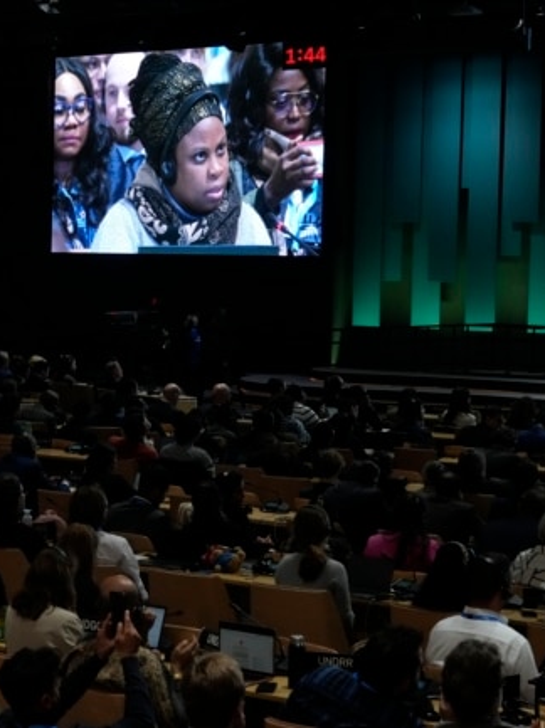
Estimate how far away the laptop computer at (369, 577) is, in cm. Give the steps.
Edges: (347, 572), (393, 572)
Real size: about 23.4 cm
Size in the image = 393 - 347 = 46 px
Focal length: about 1600 px
Depth = focal length * real size / size in the image = 1600 * 23.4 / 46 = 813.9 cm
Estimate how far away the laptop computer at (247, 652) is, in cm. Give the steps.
Edges: (219, 648), (276, 648)
Real size: about 23.0 cm
Size in the image = 276 - 219 = 57 px
Depth = focal length * real size / size in the image = 1600 * 23.0 / 57 = 645.6 cm
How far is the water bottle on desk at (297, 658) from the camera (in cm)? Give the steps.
Edges: (292, 635), (293, 686)
Real size: about 19.9 cm
Size in the image = sqrt((293 - 292)^2 + (686 - 635)^2) = 51 px
Depth = focal length * real size / size in the image = 1600 * 19.9 / 51 = 624.3 cm
